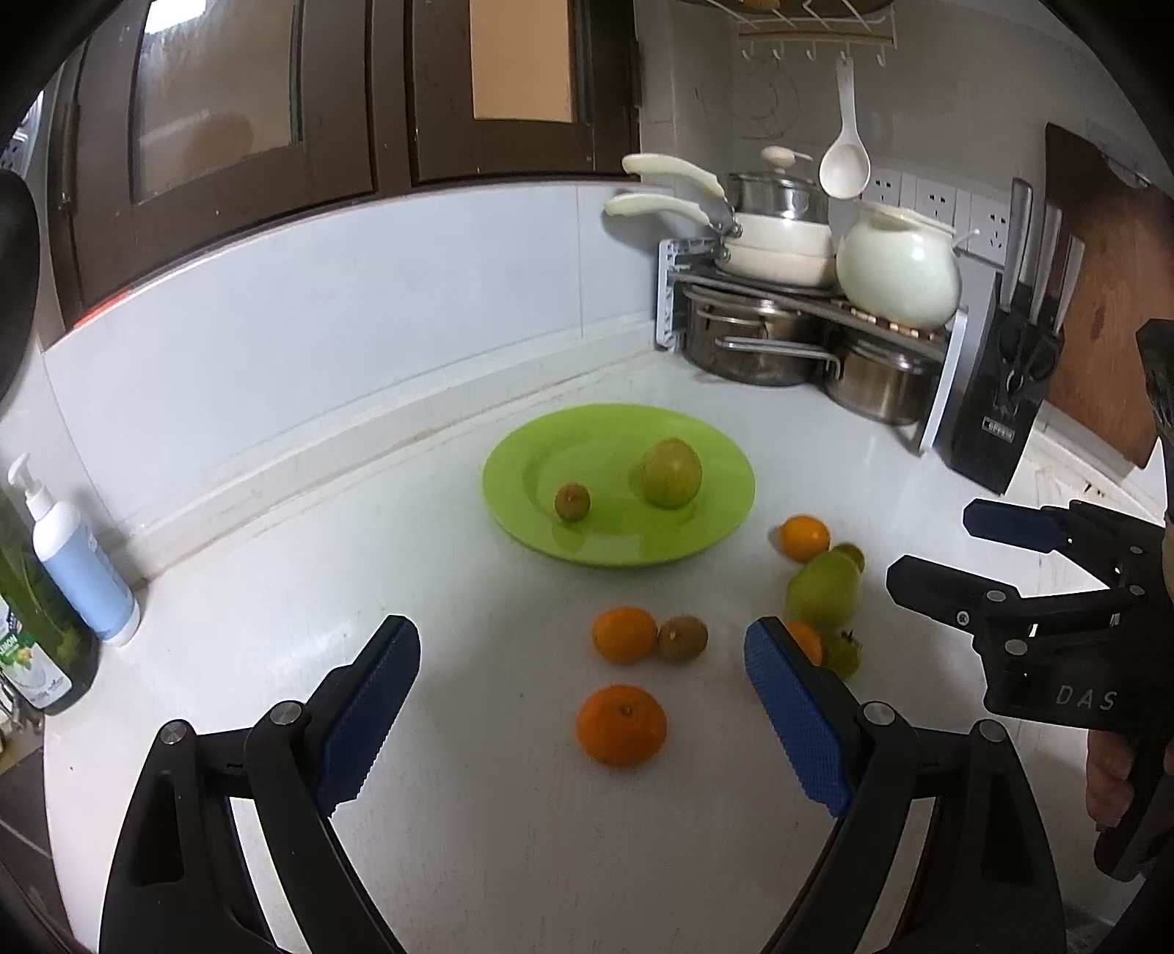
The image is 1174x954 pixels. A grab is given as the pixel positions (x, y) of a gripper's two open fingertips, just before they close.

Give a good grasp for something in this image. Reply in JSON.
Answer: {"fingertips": [[583, 644], [715, 643]]}

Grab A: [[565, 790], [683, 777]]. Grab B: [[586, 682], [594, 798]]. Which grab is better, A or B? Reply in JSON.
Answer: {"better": "B", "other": "slips"}

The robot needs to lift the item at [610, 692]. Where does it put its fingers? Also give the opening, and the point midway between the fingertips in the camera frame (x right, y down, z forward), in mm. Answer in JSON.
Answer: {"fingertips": [[557, 730], [683, 740]], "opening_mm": 63, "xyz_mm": [19, 119, 201]}

